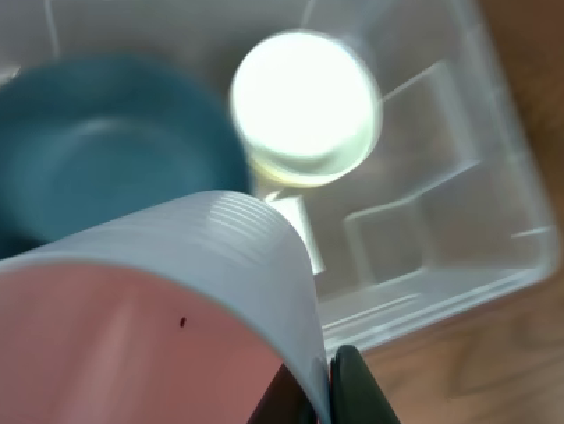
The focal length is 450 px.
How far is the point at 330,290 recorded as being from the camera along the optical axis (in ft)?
1.294

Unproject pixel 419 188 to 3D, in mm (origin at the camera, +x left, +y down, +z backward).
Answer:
(-138, -23, -441)

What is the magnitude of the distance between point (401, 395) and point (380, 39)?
0.328 metres

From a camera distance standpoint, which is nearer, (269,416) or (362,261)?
(269,416)

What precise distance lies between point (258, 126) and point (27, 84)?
157 mm

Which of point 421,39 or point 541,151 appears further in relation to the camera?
point 541,151

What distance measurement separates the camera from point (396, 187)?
0.433m

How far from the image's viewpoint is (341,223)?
410mm

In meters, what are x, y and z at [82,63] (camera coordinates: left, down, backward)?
(0.123, -0.092, -0.287)

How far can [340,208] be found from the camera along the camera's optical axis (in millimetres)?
412

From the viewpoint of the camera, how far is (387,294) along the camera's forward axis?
399mm

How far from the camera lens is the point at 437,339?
1.369 ft

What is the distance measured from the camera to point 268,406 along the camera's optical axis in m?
0.069

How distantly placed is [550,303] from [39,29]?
52.8 cm

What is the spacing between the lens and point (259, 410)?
6.8 centimetres

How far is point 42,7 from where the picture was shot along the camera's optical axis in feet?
1.029

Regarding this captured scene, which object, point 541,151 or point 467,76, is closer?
point 467,76

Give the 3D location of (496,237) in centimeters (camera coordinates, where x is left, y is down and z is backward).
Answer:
(-16.3, 2.0, -33.2)

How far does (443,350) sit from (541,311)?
0.128 metres

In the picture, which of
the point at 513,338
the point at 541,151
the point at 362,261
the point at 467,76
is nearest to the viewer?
the point at 467,76

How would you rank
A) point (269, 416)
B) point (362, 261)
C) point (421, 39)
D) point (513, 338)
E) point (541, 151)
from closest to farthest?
point (269, 416) < point (421, 39) < point (362, 261) < point (513, 338) < point (541, 151)

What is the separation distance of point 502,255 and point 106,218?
0.950ft

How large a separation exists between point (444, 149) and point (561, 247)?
22.9 centimetres
